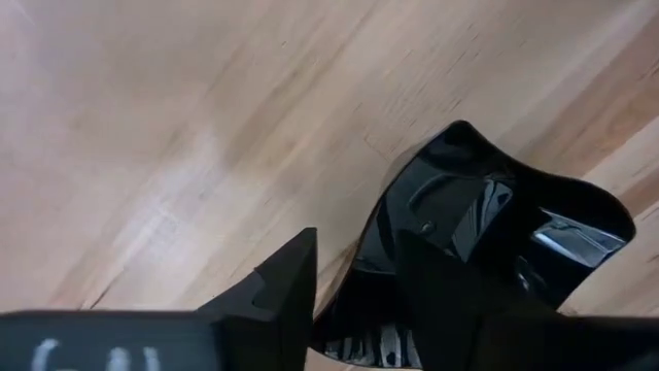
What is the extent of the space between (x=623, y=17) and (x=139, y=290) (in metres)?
0.200

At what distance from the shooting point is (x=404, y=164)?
4.85 inches

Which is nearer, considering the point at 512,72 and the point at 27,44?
the point at 27,44

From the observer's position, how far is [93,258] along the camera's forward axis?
0.121 metres

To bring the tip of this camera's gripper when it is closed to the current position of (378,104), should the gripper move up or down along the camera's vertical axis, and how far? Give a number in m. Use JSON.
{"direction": "up", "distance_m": 0.047}

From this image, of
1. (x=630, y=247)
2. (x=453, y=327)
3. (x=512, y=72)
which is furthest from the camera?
(x=630, y=247)

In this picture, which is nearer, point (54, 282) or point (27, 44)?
point (27, 44)

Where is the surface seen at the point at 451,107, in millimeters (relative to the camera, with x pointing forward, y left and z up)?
(116, -42, 28)

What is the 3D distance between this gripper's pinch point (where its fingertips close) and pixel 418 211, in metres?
0.024

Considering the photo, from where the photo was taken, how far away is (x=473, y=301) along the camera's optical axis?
6.3cm

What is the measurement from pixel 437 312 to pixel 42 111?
121 mm

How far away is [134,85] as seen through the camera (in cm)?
9.7

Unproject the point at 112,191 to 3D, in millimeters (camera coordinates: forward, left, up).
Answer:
(110, 73, -1)

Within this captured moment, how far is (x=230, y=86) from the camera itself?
0.101 meters

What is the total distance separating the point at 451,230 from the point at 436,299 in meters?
0.047

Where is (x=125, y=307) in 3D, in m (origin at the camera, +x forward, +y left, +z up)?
(0.134, 0.084, -0.048)

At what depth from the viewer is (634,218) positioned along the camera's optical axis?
157 millimetres

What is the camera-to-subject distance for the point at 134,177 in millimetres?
109

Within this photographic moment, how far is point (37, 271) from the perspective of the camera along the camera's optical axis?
0.393ft

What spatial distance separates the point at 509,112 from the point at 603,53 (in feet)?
0.121

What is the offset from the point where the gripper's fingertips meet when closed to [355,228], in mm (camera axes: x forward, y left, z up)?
(24, 1, 3)

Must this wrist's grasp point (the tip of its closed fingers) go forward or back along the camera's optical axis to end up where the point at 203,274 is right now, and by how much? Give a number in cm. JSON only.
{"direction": "forward", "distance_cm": 2.3}

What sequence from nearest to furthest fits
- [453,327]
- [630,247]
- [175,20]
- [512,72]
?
[453,327]
[175,20]
[512,72]
[630,247]

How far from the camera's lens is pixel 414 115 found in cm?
11.5

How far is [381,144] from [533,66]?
0.192ft

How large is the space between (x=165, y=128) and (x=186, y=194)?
0.024m

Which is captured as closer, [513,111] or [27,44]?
[27,44]
